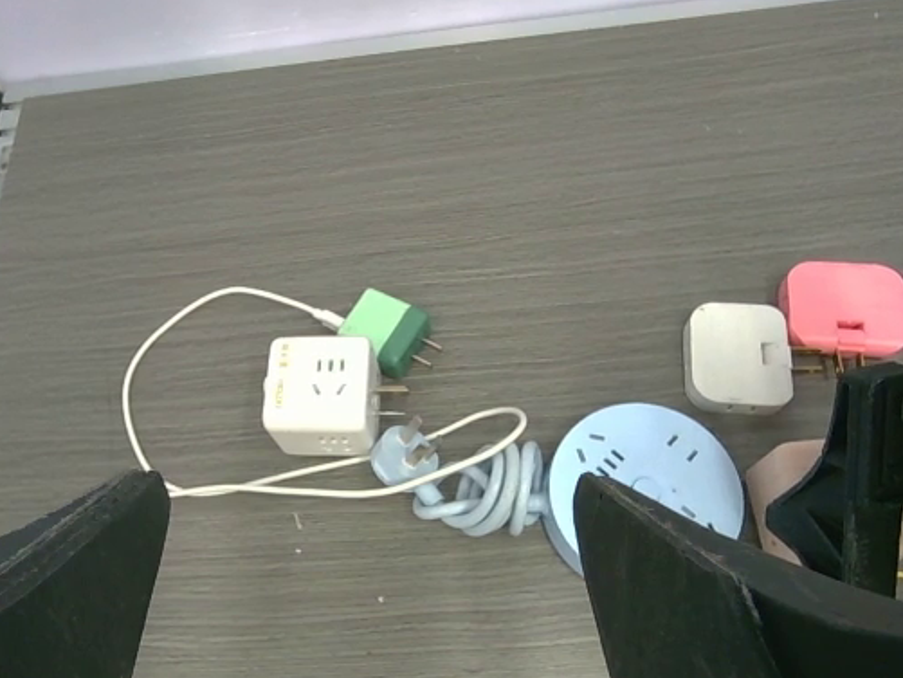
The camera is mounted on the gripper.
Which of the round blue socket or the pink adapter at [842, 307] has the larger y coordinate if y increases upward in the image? The pink adapter
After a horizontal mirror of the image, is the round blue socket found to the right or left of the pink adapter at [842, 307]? Right
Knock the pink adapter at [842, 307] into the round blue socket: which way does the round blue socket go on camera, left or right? Left
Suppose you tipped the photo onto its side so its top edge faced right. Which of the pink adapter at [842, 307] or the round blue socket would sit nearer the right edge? The pink adapter
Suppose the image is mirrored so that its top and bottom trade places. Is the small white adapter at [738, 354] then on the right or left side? Right
